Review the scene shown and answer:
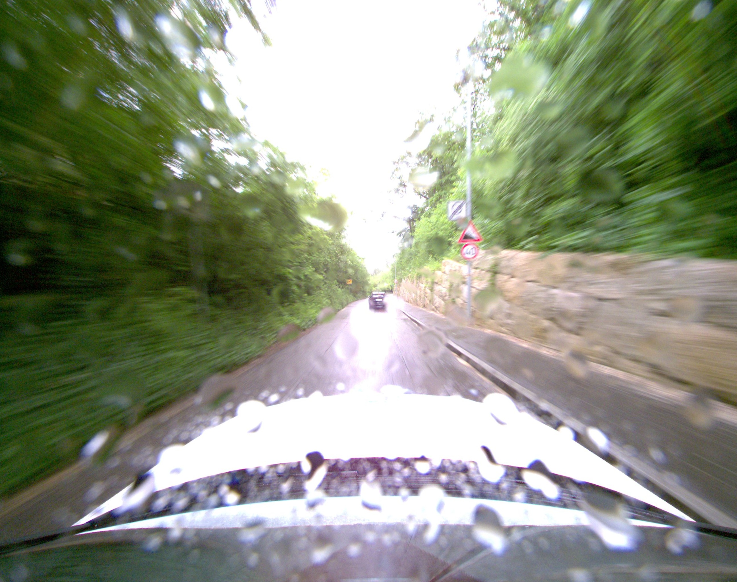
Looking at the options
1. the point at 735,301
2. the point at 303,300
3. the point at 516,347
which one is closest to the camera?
the point at 735,301

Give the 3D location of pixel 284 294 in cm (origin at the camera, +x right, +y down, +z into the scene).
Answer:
(-381, 21, 1179)

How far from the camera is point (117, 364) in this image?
3312 mm

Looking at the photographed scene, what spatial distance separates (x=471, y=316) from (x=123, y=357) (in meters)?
9.35

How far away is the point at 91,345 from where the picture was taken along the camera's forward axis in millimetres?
3203

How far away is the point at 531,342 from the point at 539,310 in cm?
75

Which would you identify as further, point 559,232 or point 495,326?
point 495,326

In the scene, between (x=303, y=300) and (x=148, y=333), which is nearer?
(x=148, y=333)

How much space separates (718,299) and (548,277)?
117 inches

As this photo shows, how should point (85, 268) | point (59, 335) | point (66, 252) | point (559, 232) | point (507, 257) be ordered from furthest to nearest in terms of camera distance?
point (507, 257), point (559, 232), point (85, 268), point (66, 252), point (59, 335)

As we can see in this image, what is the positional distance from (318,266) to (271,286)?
18.2ft

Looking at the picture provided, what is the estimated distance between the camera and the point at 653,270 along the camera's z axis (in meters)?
3.69

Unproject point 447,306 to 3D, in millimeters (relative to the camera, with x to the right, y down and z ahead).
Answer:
(3685, 847, 13781)

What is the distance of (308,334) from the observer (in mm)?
9784

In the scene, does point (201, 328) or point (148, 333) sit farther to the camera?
point (201, 328)

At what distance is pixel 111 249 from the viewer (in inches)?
192

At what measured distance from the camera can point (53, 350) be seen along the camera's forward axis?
283 centimetres

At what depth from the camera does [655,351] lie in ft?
11.7

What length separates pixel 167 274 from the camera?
616 cm

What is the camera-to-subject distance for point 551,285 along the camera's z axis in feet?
19.1

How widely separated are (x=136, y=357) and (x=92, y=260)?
1925 mm

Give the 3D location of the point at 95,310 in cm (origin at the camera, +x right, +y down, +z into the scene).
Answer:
(-385, 29, 382)

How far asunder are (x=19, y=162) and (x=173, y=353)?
107 inches
